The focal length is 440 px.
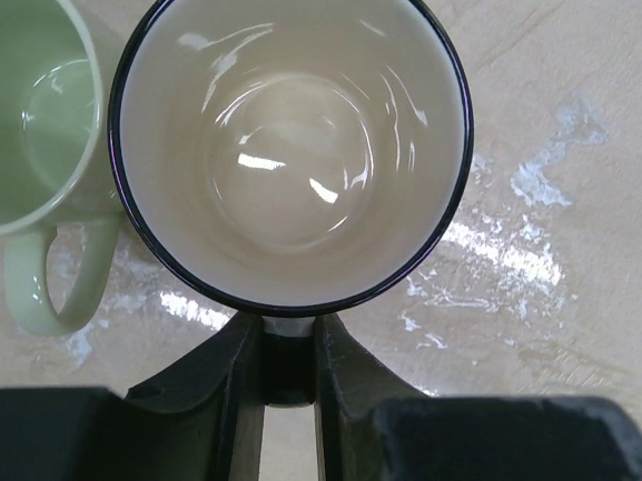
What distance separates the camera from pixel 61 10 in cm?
14.9

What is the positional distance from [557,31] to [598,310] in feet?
0.472

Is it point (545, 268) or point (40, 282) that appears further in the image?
point (545, 268)

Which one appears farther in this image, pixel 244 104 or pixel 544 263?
pixel 544 263

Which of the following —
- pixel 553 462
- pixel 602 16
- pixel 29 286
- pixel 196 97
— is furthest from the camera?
pixel 602 16

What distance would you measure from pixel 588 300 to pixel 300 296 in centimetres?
18.5

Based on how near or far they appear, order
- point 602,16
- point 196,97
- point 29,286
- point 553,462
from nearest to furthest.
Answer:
point 553,462, point 196,97, point 29,286, point 602,16

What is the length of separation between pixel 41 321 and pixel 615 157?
0.267 metres

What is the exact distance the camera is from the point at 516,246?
224mm

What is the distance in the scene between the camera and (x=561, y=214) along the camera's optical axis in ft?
0.730

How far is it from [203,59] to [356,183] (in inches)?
2.24

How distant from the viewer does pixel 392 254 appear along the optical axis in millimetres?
114

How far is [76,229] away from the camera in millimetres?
221

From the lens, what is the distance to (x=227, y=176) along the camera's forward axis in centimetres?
13.3

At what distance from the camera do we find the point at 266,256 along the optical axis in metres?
0.129

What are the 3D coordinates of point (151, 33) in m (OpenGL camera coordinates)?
(-0.041, 0.050, -0.103)

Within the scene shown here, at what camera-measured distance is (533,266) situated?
22.5 cm

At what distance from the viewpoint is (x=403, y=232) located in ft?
0.382

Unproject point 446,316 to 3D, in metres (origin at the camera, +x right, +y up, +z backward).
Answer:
(0.065, -0.039, -0.227)

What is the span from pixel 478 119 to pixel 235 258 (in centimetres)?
15.5

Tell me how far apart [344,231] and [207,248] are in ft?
0.134

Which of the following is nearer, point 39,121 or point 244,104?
point 244,104

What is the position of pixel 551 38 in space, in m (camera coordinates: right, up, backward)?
(0.115, 0.101, -0.214)
